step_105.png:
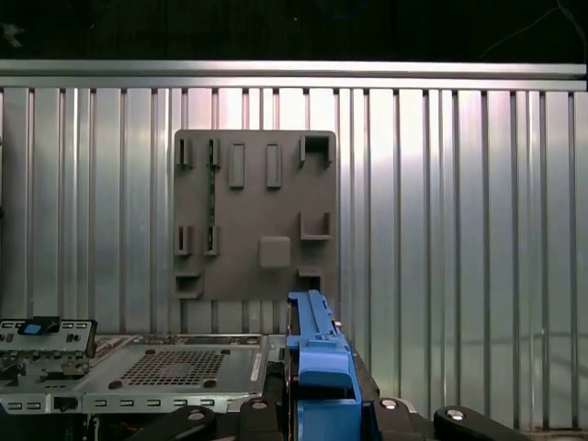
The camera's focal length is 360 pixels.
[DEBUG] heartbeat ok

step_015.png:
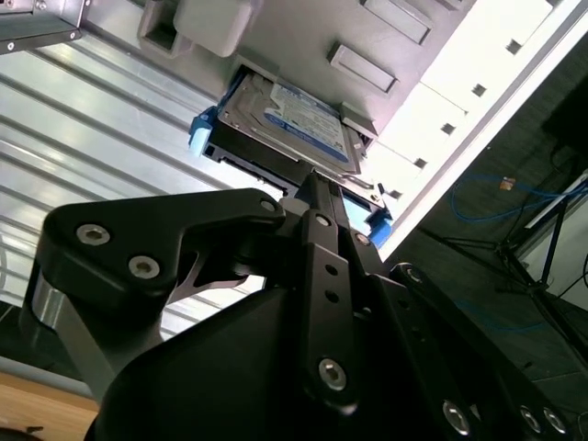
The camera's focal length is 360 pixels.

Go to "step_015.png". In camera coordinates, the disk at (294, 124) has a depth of 22.4cm.
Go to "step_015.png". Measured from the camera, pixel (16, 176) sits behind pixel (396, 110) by 5.2cm.
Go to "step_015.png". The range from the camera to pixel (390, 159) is 35.0cm.
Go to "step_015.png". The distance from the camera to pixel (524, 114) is 109.9cm.
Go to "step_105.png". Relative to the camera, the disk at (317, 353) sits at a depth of 12.8cm.
